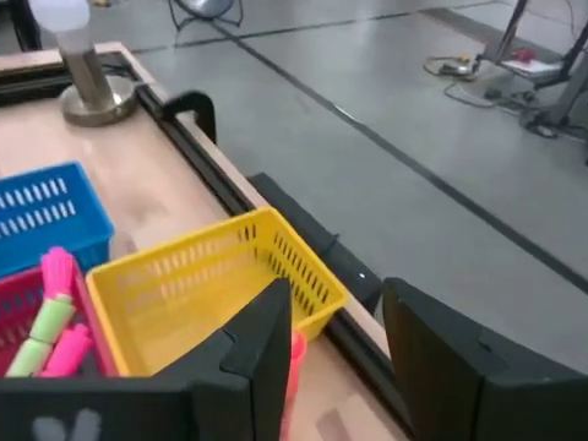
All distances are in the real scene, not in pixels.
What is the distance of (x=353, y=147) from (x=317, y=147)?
0.193 m

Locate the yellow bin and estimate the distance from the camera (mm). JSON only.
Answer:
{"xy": [213, 294], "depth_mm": 335}

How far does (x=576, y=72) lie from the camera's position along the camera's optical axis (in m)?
2.422

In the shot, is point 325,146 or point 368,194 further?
point 325,146

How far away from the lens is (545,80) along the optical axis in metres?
2.716

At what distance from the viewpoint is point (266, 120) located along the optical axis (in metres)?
2.243

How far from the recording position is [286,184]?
1836 mm

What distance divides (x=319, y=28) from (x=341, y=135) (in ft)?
5.780

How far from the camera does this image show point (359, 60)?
3011mm

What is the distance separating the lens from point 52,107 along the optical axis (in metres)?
0.540

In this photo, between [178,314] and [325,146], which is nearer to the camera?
[178,314]

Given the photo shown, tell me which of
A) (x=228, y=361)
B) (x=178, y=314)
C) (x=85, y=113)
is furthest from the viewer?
(x=85, y=113)

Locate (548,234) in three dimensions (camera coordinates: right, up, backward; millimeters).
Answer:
(1128, -62, -1734)

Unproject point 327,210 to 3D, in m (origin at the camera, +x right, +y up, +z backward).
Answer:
(0.147, 0.045, -1.732)

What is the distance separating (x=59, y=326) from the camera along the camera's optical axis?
242 millimetres

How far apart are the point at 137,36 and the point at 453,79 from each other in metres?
2.377

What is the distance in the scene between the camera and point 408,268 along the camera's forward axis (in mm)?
1523

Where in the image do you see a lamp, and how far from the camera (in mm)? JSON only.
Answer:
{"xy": [91, 74], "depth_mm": 494}

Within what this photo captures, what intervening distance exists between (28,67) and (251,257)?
0.482 meters
